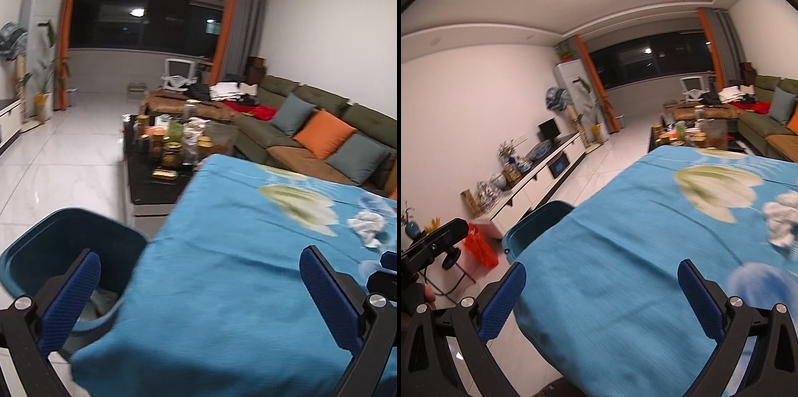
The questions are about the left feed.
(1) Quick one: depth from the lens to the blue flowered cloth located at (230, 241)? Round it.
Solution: It's 0.31 m away.
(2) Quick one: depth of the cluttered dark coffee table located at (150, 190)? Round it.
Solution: It's 0.99 m away.
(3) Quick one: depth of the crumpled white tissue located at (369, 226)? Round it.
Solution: It's 0.36 m away.
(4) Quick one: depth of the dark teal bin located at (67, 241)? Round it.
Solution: It's 0.39 m away.
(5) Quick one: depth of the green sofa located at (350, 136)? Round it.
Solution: It's 1.69 m away.
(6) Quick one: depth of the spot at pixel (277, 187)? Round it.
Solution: It's 0.46 m away.
